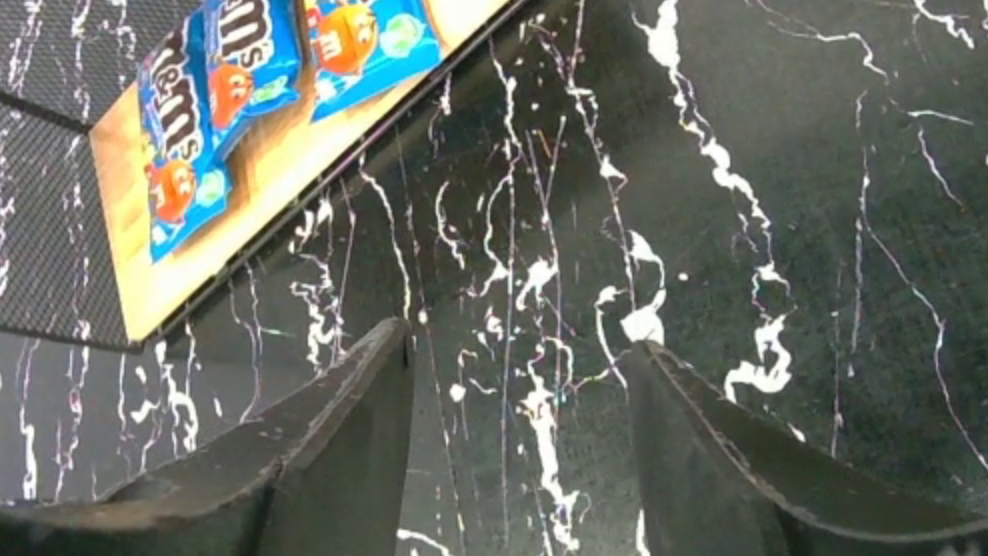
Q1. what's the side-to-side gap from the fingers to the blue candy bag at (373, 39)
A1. Left 5.9 cm

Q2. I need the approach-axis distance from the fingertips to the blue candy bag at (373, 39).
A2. 20.0 cm

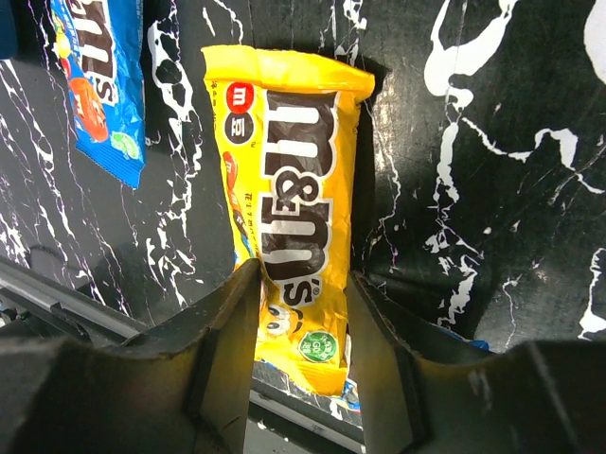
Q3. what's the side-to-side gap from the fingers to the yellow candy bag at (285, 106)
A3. Left 0.5 cm

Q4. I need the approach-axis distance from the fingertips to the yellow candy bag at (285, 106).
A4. 3.3 cm

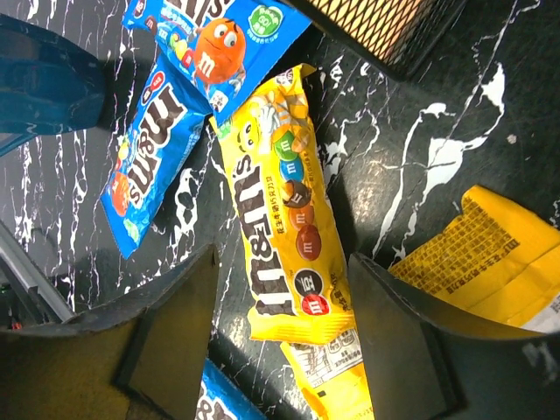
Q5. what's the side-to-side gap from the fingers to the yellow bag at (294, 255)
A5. Right 0.6 cm

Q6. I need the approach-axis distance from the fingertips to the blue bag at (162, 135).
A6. 8.3 cm

